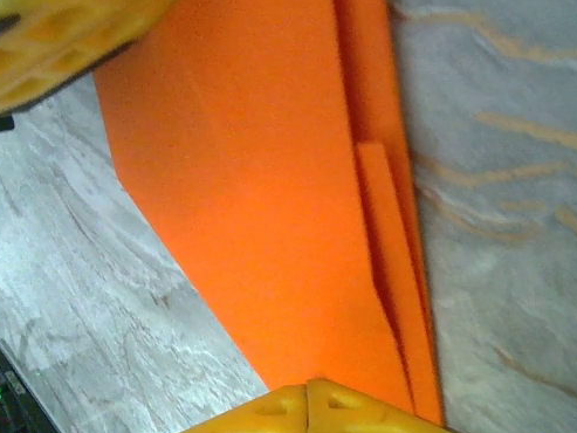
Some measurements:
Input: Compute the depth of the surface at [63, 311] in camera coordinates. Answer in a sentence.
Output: In camera coordinates, the surface at [63, 311] has a depth of 0.229 m.
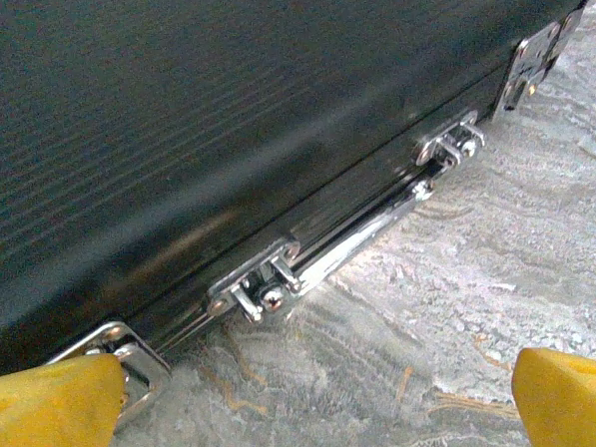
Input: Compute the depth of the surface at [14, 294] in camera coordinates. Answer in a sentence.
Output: In camera coordinates, the surface at [14, 294] has a depth of 0.082 m.
